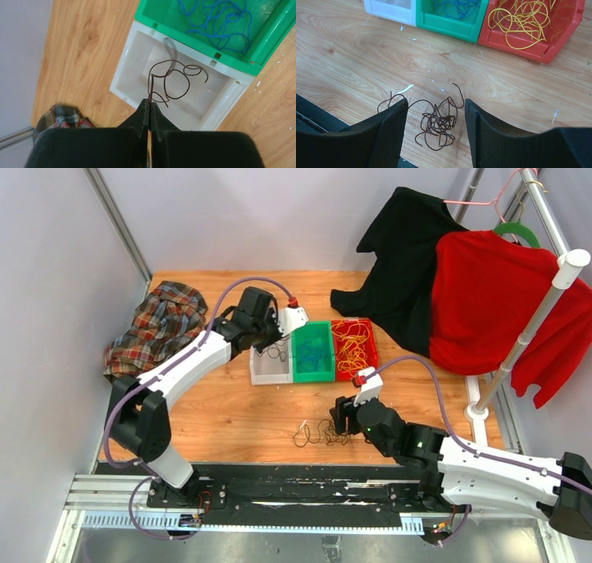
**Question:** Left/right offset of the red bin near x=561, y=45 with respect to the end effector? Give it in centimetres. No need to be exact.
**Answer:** 18 cm right

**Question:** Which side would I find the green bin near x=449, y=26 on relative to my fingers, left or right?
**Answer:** right

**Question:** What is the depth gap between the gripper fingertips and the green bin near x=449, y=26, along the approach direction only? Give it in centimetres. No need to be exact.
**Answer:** roughly 17 cm

